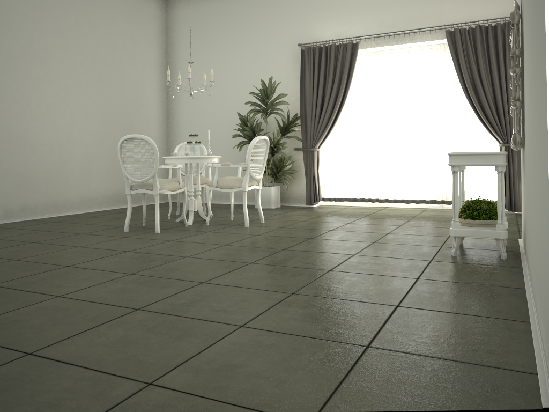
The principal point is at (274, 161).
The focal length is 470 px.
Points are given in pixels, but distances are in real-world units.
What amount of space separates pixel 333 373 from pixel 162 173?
303 inches

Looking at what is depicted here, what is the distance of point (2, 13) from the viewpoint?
6.18 m

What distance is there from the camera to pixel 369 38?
7345 mm

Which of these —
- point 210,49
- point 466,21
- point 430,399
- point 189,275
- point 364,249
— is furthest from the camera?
point 210,49

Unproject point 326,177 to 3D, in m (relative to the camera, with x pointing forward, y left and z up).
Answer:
(7.64, -0.83, -0.27)

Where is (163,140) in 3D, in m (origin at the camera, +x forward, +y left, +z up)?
(9.04, 2.12, 0.39)

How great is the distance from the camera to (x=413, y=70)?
7073 mm

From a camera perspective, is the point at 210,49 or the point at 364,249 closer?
the point at 364,249

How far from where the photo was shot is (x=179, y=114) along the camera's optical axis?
9.02 metres

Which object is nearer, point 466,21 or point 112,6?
point 466,21

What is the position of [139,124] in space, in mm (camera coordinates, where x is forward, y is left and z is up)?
(8459, 2410, 652)

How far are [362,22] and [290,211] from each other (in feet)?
10.4

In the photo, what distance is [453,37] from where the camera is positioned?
671 centimetres

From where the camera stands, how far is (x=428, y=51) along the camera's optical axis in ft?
22.7

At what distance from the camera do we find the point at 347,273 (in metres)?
3.14

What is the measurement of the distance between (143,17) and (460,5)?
5.37 metres

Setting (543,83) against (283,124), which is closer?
(543,83)

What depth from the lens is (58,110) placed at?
273 inches

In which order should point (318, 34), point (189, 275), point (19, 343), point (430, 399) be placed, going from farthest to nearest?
point (318, 34)
point (189, 275)
point (19, 343)
point (430, 399)

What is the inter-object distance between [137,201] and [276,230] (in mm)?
4045

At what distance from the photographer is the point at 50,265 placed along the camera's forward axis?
3534 mm

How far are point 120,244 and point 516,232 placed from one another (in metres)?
3.90

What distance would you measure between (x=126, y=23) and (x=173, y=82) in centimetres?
140
